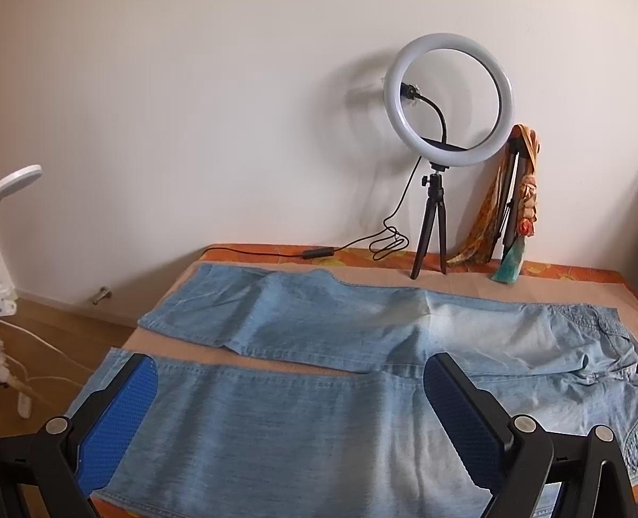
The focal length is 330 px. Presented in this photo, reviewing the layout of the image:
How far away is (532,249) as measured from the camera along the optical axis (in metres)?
0.705

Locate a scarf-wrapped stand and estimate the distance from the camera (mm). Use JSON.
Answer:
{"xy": [517, 207], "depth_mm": 584}

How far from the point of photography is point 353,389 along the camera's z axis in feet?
1.296

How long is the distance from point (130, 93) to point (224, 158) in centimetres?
31.1

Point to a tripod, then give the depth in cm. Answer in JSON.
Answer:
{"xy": [436, 194], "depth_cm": 59.1}

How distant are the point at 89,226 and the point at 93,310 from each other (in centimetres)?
37.8

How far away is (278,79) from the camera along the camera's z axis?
0.600m

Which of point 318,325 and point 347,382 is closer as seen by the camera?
point 347,382

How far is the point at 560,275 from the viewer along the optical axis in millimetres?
654

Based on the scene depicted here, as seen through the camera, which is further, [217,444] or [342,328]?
[342,328]

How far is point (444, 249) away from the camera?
64.1 centimetres

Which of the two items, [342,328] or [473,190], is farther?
[473,190]

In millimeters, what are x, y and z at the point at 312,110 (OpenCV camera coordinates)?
(-10, -309, 627)

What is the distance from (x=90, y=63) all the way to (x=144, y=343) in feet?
2.428

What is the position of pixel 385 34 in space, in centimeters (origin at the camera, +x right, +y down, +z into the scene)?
(14.3, -44.8, 52.9)

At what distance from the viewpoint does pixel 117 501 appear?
0.226 metres

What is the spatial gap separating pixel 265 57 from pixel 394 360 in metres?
0.616

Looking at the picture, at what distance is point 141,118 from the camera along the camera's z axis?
660 mm

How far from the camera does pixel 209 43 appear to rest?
1.855ft
